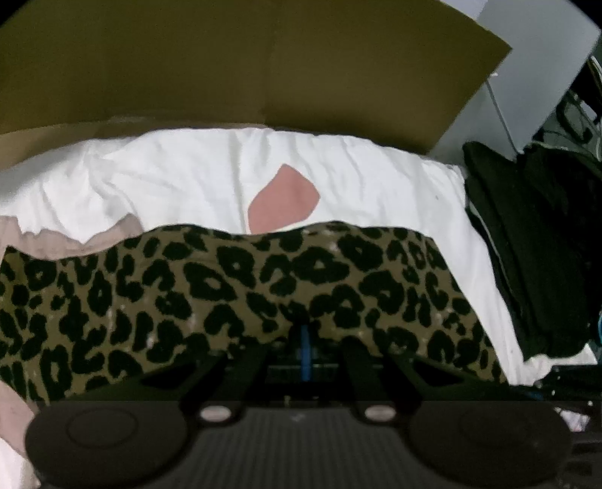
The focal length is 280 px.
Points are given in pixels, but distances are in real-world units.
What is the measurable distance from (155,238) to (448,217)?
29.5 centimetres

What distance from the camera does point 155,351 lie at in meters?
0.14

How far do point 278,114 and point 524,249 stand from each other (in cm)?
34.4

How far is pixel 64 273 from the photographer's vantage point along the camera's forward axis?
152 mm

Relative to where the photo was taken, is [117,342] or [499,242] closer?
[117,342]

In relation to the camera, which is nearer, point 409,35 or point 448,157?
point 409,35

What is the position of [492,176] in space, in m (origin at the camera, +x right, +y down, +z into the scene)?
(0.254, -0.094, 0.302)

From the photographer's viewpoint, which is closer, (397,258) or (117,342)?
(117,342)

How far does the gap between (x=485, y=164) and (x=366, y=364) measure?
1.178ft

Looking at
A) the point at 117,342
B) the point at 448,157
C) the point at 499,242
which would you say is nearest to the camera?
the point at 117,342

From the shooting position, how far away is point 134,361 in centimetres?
13.7

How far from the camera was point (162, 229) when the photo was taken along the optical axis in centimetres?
18.4

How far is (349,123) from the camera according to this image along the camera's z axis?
1.099ft

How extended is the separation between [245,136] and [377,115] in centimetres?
16.6

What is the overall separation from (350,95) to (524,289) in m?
0.30

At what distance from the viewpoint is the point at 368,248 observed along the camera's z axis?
0.648ft

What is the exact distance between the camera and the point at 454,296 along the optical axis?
0.650 ft

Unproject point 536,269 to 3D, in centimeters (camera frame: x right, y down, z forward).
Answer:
(27.8, 2.4, 24.3)

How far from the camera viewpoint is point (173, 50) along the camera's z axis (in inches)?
9.61

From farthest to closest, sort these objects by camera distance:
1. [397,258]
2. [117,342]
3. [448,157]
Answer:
[448,157] > [397,258] > [117,342]

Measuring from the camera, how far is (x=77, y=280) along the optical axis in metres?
0.15

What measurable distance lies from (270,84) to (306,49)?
6.5 centimetres

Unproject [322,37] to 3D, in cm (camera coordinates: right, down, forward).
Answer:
(2.2, -21.6, 23.2)
